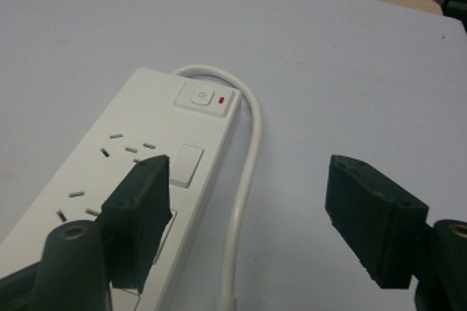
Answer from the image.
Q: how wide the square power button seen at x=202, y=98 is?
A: roughly 1.4in
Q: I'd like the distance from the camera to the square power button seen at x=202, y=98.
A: roughly 8.0in
